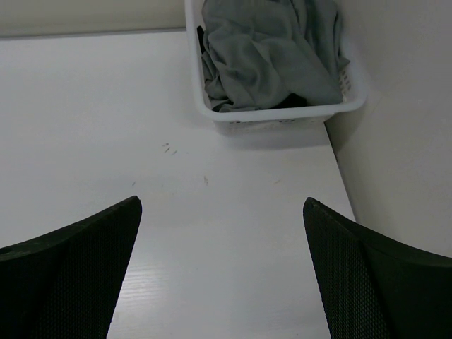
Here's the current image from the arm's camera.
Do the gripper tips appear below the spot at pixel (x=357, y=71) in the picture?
Yes
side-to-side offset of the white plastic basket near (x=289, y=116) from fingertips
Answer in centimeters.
Right 8.8 cm
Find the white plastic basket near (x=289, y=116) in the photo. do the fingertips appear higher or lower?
Lower
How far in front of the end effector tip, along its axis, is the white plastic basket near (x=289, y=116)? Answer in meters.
0.237 m
